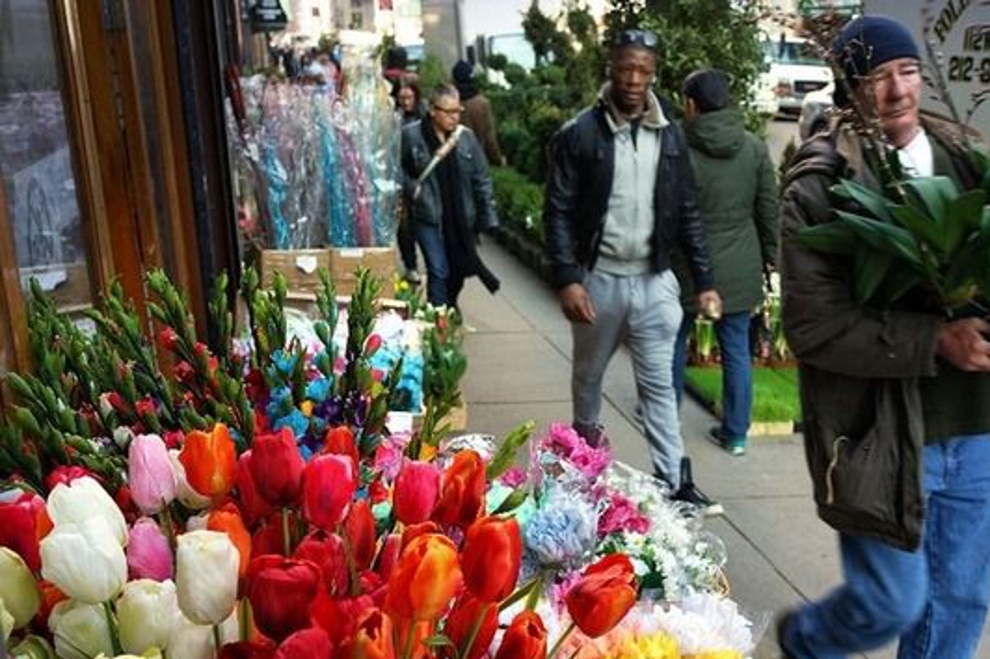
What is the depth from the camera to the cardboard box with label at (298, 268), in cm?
519.5
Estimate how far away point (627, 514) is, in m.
2.52
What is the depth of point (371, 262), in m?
5.29
